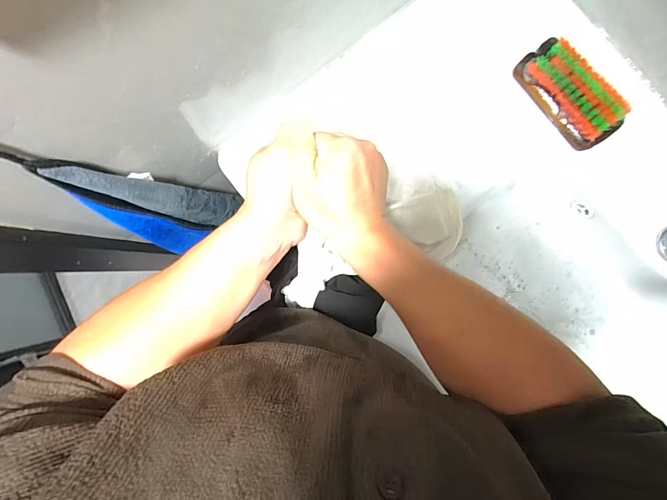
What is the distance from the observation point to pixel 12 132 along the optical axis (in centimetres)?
25.9

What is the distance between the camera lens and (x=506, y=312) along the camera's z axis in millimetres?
256

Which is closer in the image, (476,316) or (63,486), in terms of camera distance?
(63,486)

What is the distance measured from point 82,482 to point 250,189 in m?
0.209

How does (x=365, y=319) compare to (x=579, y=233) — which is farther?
(x=579, y=233)

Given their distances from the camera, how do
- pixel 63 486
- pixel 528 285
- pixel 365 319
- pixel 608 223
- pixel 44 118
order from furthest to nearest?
pixel 528 285
pixel 608 223
pixel 365 319
pixel 44 118
pixel 63 486

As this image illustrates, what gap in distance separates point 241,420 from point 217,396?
2.8 cm

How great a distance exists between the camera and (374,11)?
0.419 m

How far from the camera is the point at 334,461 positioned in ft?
0.566

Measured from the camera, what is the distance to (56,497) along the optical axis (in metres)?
0.147

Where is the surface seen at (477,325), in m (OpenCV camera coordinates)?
(0.103, 0.055, 0.253)

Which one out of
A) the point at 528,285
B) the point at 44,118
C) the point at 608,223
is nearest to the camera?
the point at 44,118

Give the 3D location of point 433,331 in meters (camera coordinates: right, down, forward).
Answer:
(0.076, 0.062, 0.266)

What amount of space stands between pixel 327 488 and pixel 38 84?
0.308 m

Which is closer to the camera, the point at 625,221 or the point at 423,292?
the point at 423,292

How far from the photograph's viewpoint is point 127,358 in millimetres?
245

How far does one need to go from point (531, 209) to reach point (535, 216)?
0.012 meters

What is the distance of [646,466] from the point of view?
0.190 metres

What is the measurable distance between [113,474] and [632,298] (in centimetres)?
63.1

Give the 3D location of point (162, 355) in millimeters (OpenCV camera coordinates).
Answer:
(-124, 77, 253)

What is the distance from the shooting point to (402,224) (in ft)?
1.479

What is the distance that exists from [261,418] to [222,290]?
0.113 metres

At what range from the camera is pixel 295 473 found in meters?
0.169
